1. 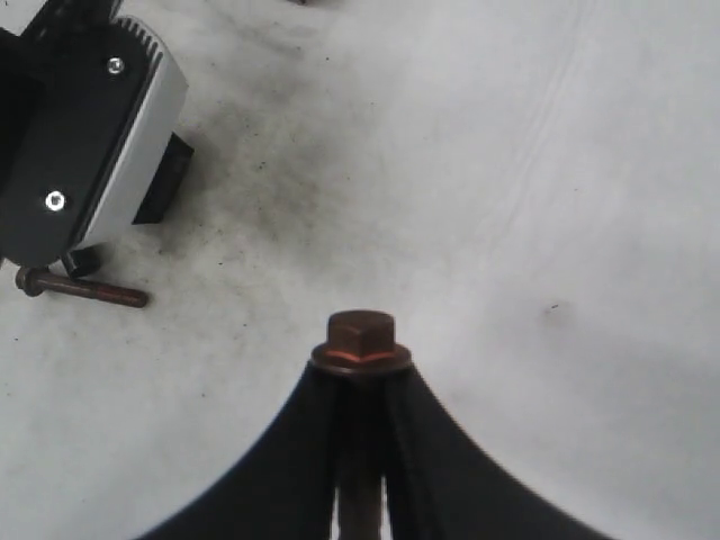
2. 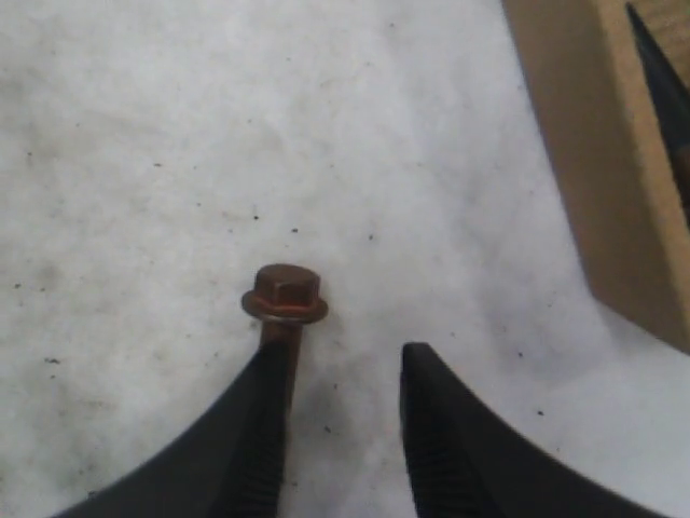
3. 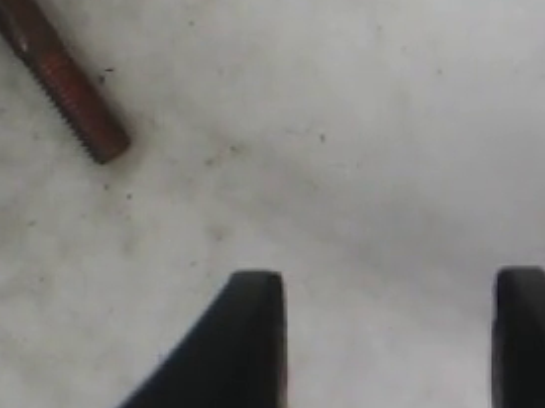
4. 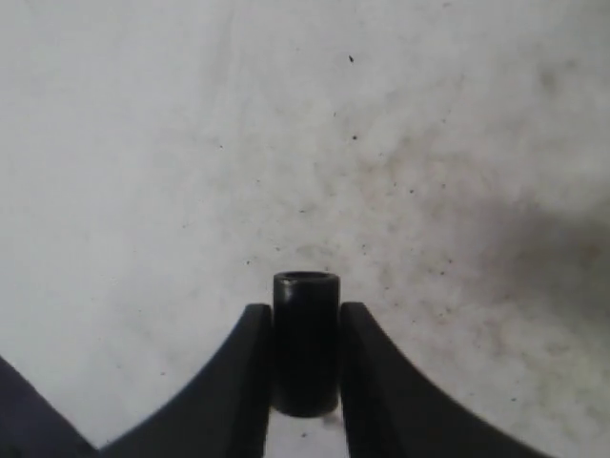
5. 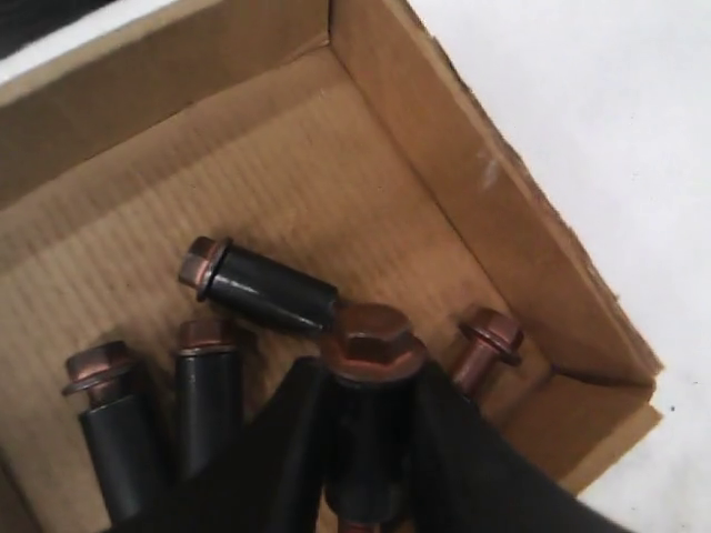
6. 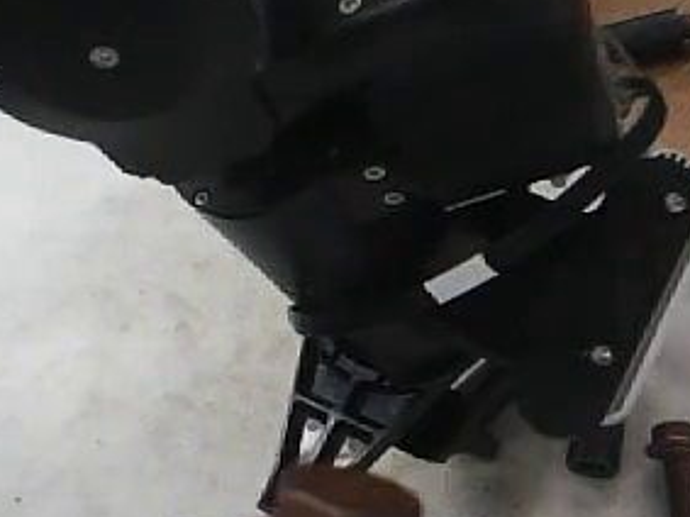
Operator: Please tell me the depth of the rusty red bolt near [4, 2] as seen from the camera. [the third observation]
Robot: around 8.4 inches
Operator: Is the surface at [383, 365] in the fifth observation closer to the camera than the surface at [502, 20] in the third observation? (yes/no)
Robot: yes
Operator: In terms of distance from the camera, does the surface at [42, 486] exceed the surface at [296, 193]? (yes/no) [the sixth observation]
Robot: yes
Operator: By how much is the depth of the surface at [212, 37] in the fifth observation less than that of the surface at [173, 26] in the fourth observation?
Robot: 4.1 inches
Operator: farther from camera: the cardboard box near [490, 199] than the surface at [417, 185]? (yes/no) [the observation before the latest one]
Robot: no
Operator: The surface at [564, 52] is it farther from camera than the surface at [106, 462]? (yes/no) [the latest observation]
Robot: no
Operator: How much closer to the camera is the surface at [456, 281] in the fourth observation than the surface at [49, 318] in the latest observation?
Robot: 13.7 inches
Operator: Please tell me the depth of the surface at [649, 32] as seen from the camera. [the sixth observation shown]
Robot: around 19.3 inches
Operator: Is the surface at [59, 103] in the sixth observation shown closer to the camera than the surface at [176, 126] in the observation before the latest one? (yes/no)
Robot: no
